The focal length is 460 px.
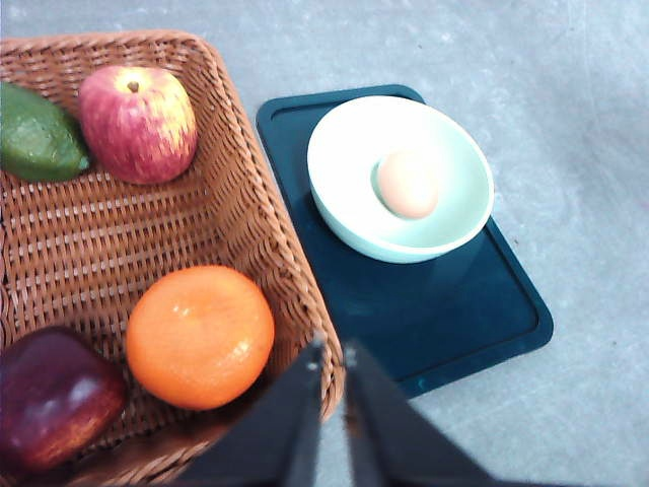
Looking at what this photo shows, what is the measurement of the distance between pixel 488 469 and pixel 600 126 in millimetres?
387

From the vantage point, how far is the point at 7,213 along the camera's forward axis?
0.980ft

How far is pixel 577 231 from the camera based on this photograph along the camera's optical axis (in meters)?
0.42

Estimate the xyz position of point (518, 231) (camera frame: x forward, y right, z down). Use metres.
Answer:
(0.405, 0.159, -0.010)

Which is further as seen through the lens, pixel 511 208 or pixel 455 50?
pixel 455 50

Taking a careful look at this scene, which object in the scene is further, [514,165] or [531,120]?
[531,120]

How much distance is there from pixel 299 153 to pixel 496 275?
0.625 ft

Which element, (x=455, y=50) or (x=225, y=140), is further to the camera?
(x=455, y=50)

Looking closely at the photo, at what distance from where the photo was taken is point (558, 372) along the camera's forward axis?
0.34 metres

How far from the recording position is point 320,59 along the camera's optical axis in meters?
0.45

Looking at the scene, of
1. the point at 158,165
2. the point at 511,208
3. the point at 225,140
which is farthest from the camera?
the point at 511,208

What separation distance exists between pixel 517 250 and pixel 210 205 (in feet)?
0.84

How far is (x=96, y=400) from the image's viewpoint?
21.6 cm

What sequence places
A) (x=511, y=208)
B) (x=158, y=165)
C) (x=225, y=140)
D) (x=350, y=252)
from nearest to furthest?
(x=158, y=165), (x=225, y=140), (x=350, y=252), (x=511, y=208)

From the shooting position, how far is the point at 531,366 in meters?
0.34

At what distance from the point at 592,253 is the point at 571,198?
58 millimetres

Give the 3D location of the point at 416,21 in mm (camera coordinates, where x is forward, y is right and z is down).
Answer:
(518, 88, -247)

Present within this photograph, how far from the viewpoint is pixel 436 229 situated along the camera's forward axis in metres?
0.35

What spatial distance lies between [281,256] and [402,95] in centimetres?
24.7

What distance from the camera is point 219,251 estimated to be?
31.9 cm

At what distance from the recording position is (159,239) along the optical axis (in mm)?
315

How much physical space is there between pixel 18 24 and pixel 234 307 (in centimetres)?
34.3

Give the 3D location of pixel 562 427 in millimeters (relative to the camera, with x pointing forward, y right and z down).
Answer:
(323, 157, 129)
